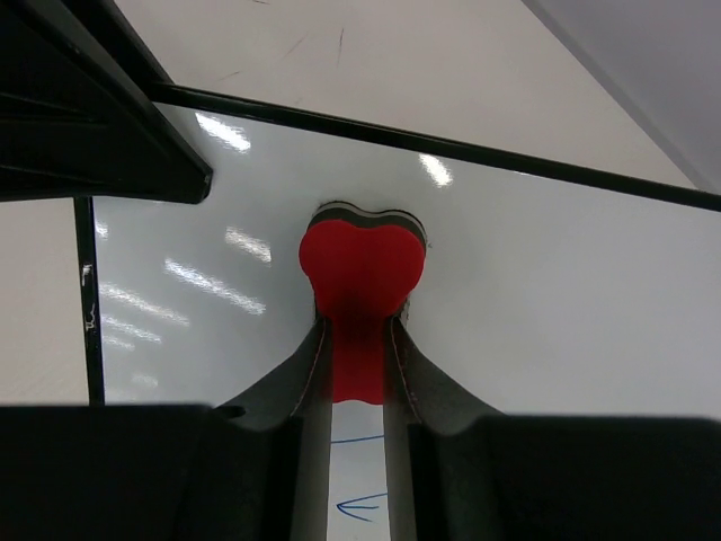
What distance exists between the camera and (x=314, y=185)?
6.07 inches

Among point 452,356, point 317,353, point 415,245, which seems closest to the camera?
point 317,353

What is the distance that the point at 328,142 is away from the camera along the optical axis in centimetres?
14.8

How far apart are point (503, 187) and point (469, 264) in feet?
0.104

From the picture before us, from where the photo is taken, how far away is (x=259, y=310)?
0.577ft

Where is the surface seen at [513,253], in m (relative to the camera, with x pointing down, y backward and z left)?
(-0.009, -0.172, -0.059)

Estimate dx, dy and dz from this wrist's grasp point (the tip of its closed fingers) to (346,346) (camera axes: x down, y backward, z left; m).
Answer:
(0.008, -0.009, 0.004)

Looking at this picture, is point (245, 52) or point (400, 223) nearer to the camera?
point (400, 223)

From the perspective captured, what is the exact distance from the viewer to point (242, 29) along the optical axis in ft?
1.205

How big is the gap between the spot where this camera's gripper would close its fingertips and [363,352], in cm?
1.4

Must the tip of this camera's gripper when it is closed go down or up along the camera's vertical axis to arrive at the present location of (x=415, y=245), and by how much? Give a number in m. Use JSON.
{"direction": "up", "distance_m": 0.028}

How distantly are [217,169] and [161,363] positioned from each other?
90mm

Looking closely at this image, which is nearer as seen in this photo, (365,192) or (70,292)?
(365,192)

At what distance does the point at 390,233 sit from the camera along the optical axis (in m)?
0.143

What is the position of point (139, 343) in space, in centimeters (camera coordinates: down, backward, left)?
(2.7, -17.8, 9.1)

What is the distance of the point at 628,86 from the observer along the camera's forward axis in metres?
0.430

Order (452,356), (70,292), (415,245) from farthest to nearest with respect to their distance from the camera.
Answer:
(70,292)
(452,356)
(415,245)

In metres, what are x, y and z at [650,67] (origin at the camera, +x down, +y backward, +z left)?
(-0.195, -0.406, -0.269)

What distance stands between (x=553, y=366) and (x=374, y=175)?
120 millimetres

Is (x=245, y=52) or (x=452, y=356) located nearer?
(x=452, y=356)

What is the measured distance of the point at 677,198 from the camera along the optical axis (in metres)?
0.169

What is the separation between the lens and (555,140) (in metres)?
0.400

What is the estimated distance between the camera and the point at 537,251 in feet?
0.568

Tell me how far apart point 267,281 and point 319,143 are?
56mm

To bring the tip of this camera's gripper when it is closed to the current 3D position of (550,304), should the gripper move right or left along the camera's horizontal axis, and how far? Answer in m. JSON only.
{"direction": "right", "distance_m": 0.080}

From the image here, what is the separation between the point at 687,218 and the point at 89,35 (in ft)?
0.678
